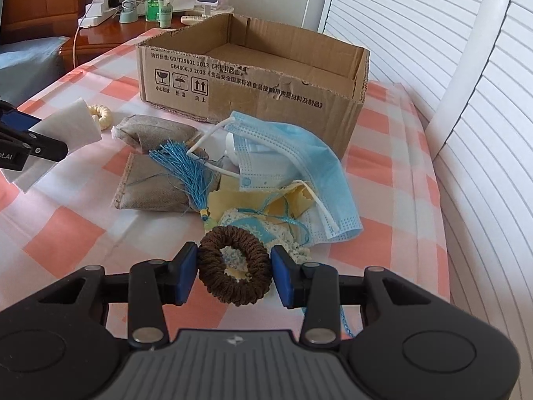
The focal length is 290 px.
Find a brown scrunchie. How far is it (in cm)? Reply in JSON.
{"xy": [235, 291], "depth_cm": 13.4}
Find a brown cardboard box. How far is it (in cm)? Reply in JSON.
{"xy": [217, 66], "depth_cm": 27.6}
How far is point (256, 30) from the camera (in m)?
0.47
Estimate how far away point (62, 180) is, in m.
0.24
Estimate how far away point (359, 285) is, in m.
0.09
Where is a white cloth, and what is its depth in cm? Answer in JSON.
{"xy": [71, 125], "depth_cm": 21.6}
